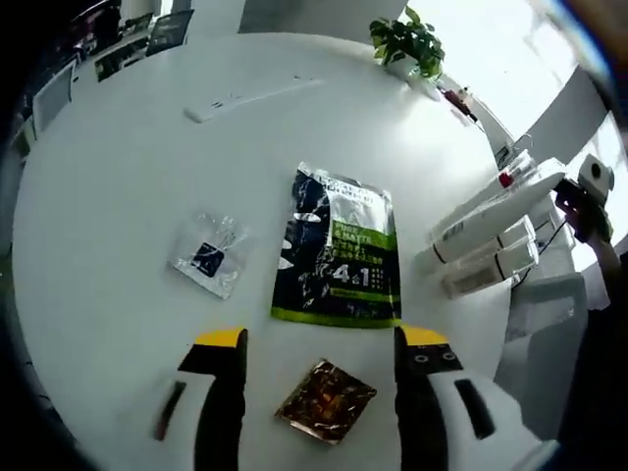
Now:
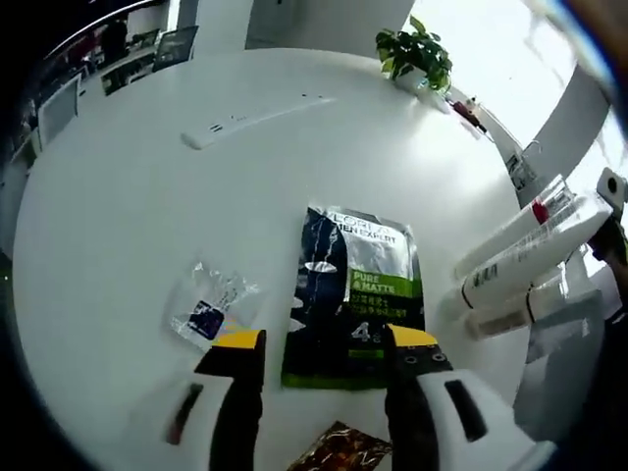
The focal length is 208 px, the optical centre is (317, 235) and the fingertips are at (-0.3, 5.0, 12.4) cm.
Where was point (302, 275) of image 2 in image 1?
[290, 223]
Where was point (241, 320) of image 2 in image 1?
[238, 257]
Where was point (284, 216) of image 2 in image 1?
[275, 177]
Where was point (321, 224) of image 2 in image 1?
[308, 183]
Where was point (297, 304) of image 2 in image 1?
[287, 246]
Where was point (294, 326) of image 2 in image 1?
[283, 264]
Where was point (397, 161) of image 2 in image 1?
[383, 138]
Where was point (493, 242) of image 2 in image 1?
[463, 207]
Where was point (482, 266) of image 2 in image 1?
[451, 225]
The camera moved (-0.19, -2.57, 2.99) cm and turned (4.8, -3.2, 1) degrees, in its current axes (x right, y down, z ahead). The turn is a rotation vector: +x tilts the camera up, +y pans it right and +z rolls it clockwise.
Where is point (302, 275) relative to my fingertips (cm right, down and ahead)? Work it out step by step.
Match in image 1: (290, 223)
Lens distortion: small
With the camera's turn undone = (290, 223) rotated by (-4.8, 3.2, -1) degrees = (302, 241)
Parallax in y = 241 − 275 = -34 px
Pixels from centre = 241 − 235 = 6 px
Depth = (focal length × move down − pixels from centre × move ahead) / parallax = (208 × (-2.57) − 6 × 2.99) / (-34) = (-534.56 − 17.94) / (-34) = -552.5 / (-34) = 16.2 cm
Right of the camera = (x − centre x) × depth / focal length = (302 − 317) × 16.2 / 208 = -1.2 cm
Down from the camera = (y − centre y) × depth / focal length = (275 − 235) × 16.2 / 208 = 3.1 cm
Offset = (right, down, depth) − fingertips = (-1.2, 3.1, 16.2) − (-0.3, 5.0, 12.4) = (-0.9, -1.9, 3.8) cm
Between the fingers? no
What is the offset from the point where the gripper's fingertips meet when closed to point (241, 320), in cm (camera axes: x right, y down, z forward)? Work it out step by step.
Match in image 1: (238, 257)
Lens distortion: too large to triangulate
Depth by eye ≈ 12.9 cm
Right of the camera ≈ -5.3 cm
Down from the camera ≈ 5.9 cm
Offset = (right, down, depth) − fingertips = (-5.3, 5.9, 12.9) − (-0.3, 5.0, 12.4) = (-5.0, 0.9, 0.5) cm
Between the fingers? no
